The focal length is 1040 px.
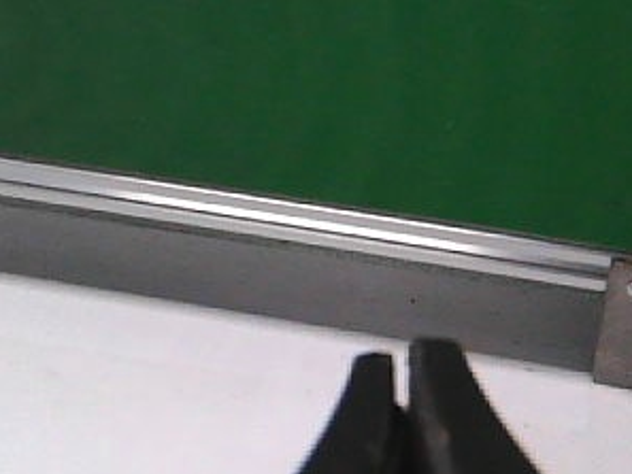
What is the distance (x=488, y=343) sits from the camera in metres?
0.34

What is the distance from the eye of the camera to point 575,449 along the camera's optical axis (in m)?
0.33

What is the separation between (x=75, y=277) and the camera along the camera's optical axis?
0.39m

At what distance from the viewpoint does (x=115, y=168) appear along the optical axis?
12.69 inches

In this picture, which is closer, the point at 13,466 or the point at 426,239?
the point at 426,239

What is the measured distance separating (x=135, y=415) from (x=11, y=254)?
80mm

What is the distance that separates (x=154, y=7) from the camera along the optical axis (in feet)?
1.17

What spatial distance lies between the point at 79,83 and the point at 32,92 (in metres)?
0.01

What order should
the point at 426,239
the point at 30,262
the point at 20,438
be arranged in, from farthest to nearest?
1. the point at 30,262
2. the point at 20,438
3. the point at 426,239

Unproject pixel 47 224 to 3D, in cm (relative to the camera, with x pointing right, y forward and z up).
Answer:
(-9.3, 37.6, 0.5)

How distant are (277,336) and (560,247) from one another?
0.12 metres

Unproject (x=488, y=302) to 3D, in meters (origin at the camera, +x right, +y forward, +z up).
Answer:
(0.055, 0.330, -0.021)

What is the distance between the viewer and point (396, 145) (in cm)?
31.3

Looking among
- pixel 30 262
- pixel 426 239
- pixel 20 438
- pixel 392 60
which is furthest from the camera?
pixel 30 262

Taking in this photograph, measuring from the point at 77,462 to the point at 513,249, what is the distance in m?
0.16

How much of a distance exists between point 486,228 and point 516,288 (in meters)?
0.04

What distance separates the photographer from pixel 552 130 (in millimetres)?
308

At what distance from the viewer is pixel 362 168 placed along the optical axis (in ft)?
1.02

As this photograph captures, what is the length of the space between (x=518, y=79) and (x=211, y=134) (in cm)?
9.7

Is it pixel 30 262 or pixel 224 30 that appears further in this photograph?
pixel 30 262

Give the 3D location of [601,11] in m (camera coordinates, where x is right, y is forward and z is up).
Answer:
(0.093, 0.330, 0.074)

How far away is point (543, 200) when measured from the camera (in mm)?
296

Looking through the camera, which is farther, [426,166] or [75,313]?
[75,313]
